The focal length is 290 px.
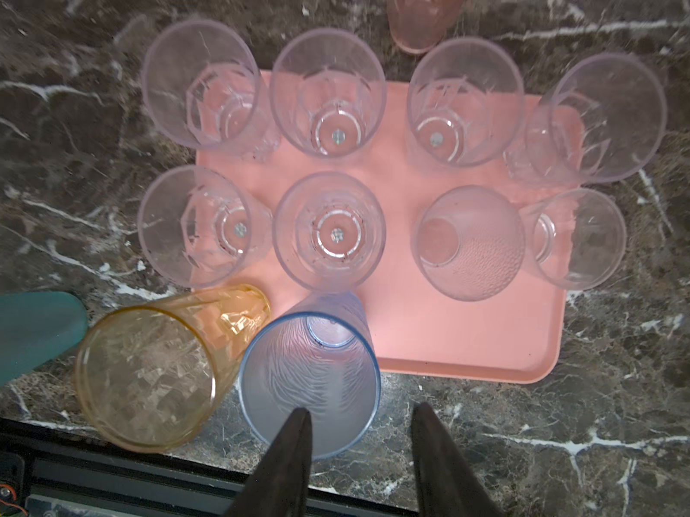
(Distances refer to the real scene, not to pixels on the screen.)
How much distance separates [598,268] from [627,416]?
7.92 inches

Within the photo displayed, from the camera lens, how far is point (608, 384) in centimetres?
29.8

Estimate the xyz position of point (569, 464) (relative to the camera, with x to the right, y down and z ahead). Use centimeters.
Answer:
(24.9, 21.3, 30.7)

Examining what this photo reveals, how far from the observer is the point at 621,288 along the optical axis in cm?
29.0

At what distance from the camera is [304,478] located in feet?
0.28

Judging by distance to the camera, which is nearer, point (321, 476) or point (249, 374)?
point (249, 374)

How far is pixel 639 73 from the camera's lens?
19.3 cm

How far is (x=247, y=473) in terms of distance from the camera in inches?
13.17

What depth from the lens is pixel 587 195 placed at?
0.707ft

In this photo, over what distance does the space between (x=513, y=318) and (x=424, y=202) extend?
5.83 inches

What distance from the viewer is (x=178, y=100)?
0.24 meters

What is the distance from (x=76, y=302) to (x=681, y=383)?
654mm

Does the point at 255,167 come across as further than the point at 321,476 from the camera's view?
No

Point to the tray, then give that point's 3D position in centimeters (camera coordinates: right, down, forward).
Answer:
[463,340], at (12.7, 8.1, 30.2)

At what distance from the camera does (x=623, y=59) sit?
19.1cm

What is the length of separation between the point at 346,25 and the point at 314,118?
0.311 feet

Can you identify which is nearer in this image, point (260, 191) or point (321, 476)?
point (260, 191)

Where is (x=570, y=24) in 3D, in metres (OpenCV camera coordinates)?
(0.227, -0.221, 0.276)
